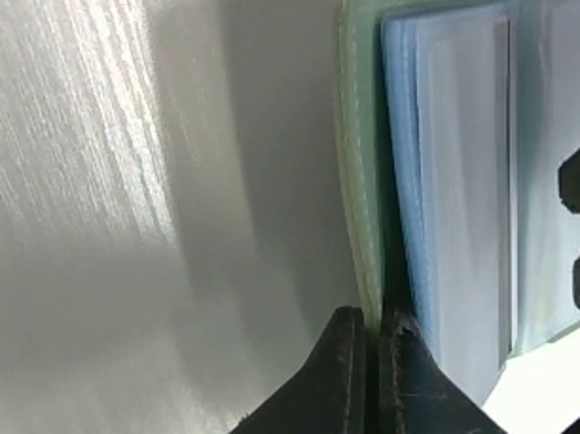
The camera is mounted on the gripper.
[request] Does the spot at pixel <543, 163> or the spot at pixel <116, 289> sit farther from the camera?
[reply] the spot at pixel <543, 163>
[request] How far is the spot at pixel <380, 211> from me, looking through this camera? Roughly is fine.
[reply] approximately 130 millimeters
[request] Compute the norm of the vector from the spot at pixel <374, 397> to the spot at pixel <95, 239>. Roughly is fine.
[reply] approximately 58 millimeters
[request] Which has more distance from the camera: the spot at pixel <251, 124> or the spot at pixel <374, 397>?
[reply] the spot at pixel <251, 124>
